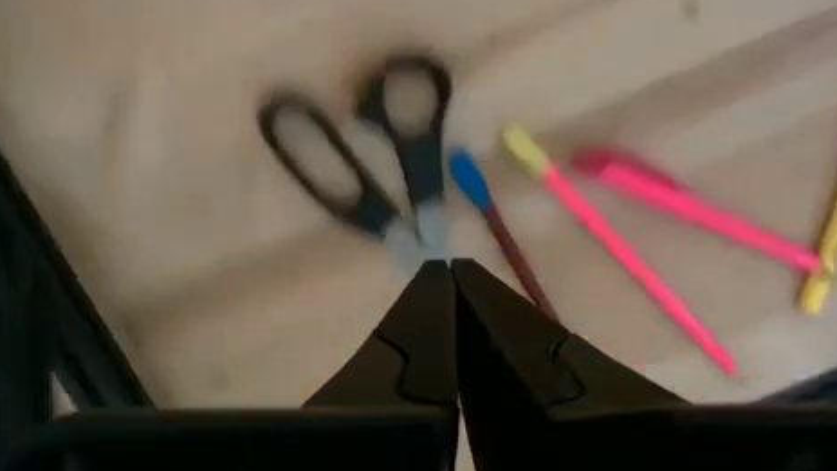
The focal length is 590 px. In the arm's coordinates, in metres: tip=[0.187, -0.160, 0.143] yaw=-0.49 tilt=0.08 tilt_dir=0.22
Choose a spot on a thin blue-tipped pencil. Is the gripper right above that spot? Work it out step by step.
Thin blue-tipped pencil: at (491, 217)
Going straight down, the gripper lands at: (393, 120)
Error right in the picture ≈ 0.043 m
Error up in the picture ≈ -0.045 m
Picture right, in the arm's axes = (cos(yaw), sin(yaw)) = (cos(-0.49), sin(-0.49)) = (0.882, -0.471)
Picture up, in the arm's axes = (-sin(yaw), cos(yaw)) = (0.471, 0.882)
Move = error right * picture right + error up * picture up = 0.043 * (0.882, -0.471) + (-0.045) * (0.471, 0.882) = (0.017, -0.060) m
Target = tip + move = (0.187, -0.160) + (0.017, -0.060) = (0.204, -0.220) m
Length of the move = sqrt(0.017^2 + (-0.060)^2) = 0.062 m
Lined up (within 0.02 m)? 0.062 >= 0.02, so no
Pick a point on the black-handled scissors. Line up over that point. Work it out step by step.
Black-handled scissors: at (423, 170)
Going straight down, the gripper lands at: (393, 120)
Error right in the picture ≈ 0.012 m
Error up in the picture ≈ -0.023 m
Picture right, in the arm's axes = (cos(yaw), sin(yaw)) = (cos(-0.49), sin(-0.49)) = (0.882, -0.471)
Picture up, in the arm's axes = (-sin(yaw), cos(yaw)) = (0.471, 0.882)
Move = error right * picture right + error up * picture up = 0.012 * (0.882, -0.471) + (-0.023) * (0.471, 0.882) = (0.000, -0.026) m
Target = tip + move = (0.187, -0.160) + (0.000, -0.026) = (0.187, -0.186) m
Length of the move = sqrt(0.000^2 + (-0.026)^2) = 0.026 m
Already lined up (within 0.02 m)? 0.026 >= 0.02, so no
